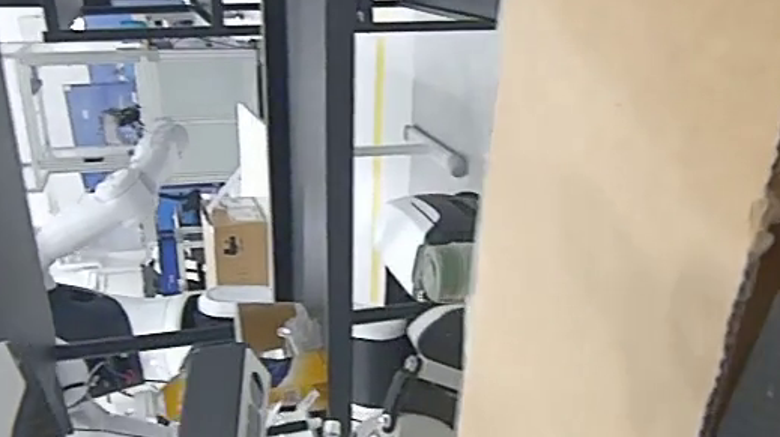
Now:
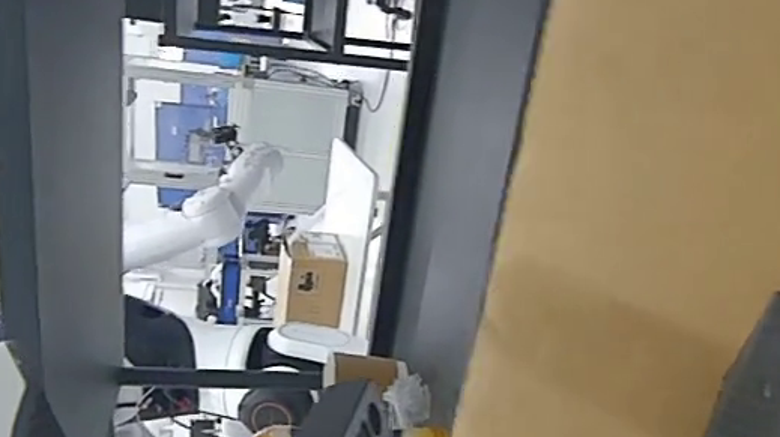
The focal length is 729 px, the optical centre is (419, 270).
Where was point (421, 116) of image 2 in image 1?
[280, 81]
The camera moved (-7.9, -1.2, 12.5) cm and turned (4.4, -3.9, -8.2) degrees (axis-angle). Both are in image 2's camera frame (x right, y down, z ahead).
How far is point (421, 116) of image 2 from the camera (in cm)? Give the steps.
In image 1: (280, 81)
Lens distortion: small
With the camera's turn undone = (280, 81) rotated by (-4.4, 3.9, 8.2) degrees = (356, 127)
Parallax in x = 356 − 421 = -65 px
Pixels from centre = 356 − 419 = -63 px
Depth = (focal length × move right − pixels from centre × move ahead) / parallax = (729 × (-7.9) − (-63) × 12.5) / (-65) = (-5759.1 − (-787.5)) / (-65) = -4971.6 / (-65) = 76.5 cm
